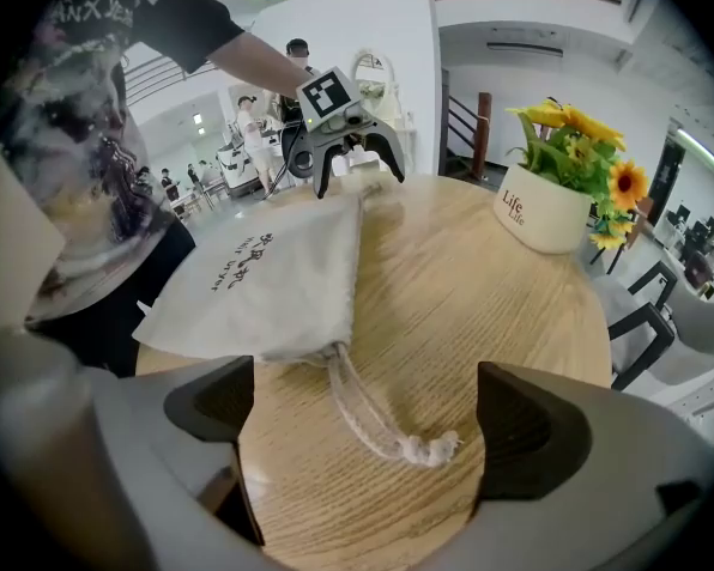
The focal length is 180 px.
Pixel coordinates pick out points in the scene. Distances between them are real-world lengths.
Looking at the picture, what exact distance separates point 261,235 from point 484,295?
0.932ft

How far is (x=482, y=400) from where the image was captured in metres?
0.084

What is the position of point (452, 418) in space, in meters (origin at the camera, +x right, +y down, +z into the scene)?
(0.052, 0.074, 0.081)

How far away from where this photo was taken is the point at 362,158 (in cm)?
139.5

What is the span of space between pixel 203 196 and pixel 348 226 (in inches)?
188.08

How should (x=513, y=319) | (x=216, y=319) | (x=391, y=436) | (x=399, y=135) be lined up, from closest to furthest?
(x=391, y=436) < (x=513, y=319) < (x=216, y=319) < (x=399, y=135)

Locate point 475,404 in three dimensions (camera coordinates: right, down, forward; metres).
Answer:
(0.067, 0.069, 0.083)

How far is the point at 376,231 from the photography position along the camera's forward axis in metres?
0.214

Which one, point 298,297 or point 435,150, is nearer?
point 298,297

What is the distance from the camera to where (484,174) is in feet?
8.073

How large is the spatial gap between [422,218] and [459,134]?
3.111 m

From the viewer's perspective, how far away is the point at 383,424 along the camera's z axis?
86mm

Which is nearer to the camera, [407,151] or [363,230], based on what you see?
[363,230]

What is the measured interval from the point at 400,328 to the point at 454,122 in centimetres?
346.2

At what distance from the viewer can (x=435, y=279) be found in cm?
15.1

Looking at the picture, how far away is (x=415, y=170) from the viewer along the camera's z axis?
1532 mm

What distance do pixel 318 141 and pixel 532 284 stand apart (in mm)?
336

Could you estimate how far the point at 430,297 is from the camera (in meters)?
0.139

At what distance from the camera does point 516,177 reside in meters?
0.150

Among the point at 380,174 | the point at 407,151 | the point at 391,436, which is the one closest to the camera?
the point at 391,436

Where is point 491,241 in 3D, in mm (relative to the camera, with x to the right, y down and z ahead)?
(154, -49, 175)

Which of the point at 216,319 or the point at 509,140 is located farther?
the point at 509,140

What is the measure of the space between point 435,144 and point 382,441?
74.36 inches
